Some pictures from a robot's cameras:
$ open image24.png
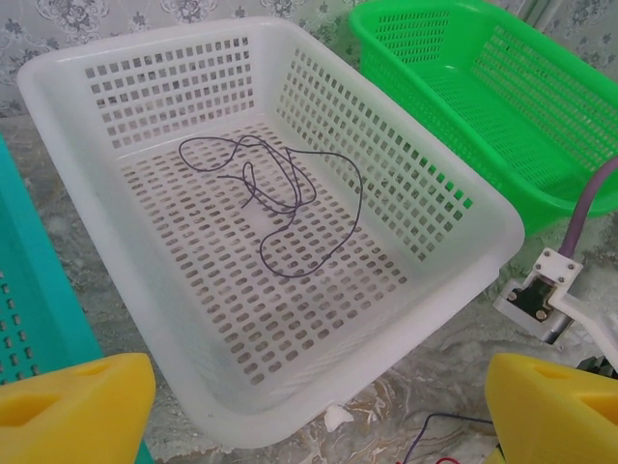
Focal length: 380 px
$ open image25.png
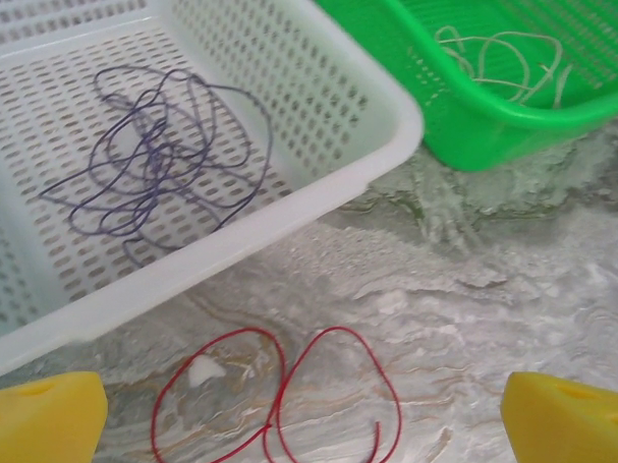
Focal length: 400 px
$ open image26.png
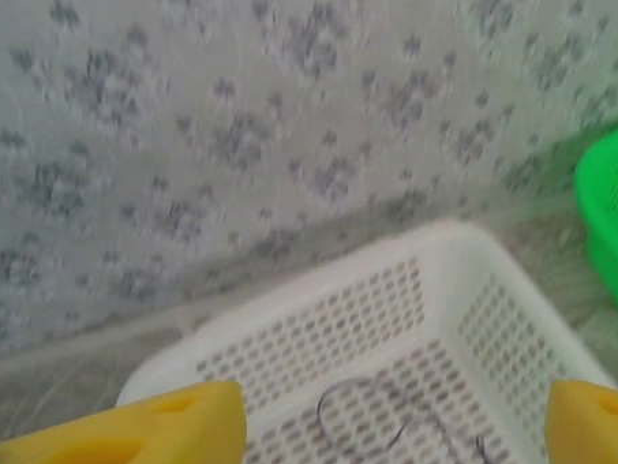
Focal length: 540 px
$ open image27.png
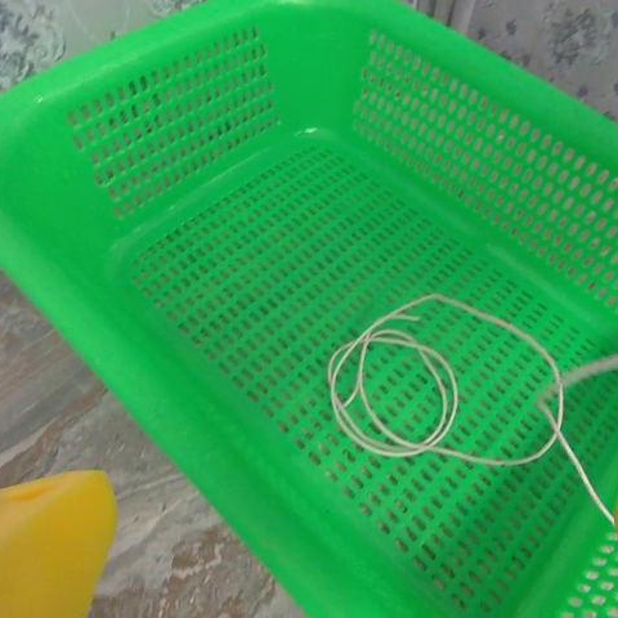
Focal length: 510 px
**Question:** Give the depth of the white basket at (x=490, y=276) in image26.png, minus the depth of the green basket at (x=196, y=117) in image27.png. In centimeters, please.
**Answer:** 5.7cm

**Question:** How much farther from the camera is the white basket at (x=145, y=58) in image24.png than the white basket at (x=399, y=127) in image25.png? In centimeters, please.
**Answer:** 13.8cm

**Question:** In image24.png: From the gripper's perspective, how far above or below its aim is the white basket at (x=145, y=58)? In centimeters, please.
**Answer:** 6.7cm up

